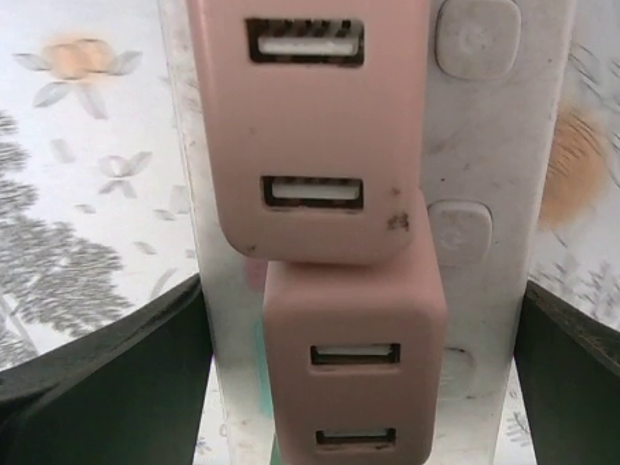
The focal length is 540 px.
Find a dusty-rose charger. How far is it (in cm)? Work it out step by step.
Position in the image: (355, 358)
Opposite edges: (266, 352), (446, 330)
Span in pixels = sqrt((446 - 266)**2 + (352 - 330)**2) = 181 px
Real span ~ 3.0 cm
Depth = focal length * real span / span in pixels = 540 * 3.0 / 181 = 9.0 cm
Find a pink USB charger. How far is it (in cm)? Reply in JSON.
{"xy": [308, 84], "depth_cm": 6.8}
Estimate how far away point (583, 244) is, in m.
0.175
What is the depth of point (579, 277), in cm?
18.3
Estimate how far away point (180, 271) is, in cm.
18.1
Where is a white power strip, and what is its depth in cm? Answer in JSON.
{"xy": [542, 167], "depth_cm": 11.2}
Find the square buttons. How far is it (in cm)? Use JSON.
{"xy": [477, 36], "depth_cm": 9.8}
